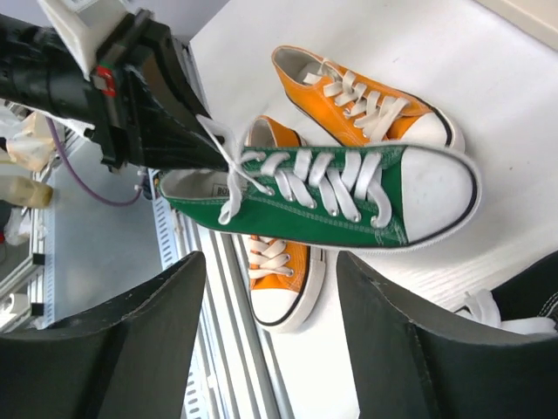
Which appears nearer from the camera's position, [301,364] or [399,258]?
[399,258]

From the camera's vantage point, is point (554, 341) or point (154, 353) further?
point (154, 353)

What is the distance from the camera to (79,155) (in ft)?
2.678

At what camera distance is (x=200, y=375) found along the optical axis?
45.1 centimetres

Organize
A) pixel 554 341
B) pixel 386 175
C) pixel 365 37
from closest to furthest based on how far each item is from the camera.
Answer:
pixel 554 341 → pixel 386 175 → pixel 365 37

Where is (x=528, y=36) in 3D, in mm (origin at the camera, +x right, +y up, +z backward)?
(242, 170, -327)

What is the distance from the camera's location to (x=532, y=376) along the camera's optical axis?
41 mm

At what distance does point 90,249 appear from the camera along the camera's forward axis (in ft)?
2.247

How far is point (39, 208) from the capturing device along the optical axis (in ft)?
2.727

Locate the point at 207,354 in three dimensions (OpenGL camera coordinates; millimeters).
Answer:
(-96, -190, -454)

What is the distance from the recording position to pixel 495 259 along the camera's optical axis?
299 mm

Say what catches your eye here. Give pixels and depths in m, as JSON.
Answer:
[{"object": "green shoe", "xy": [331, 197], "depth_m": 0.258}]

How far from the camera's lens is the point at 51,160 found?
0.884m

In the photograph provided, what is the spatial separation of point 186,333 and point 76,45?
168 mm

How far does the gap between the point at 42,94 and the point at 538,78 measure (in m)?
0.410

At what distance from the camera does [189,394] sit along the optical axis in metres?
0.454

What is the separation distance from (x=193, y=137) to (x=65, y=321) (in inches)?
8.04

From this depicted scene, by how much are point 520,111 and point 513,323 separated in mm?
206
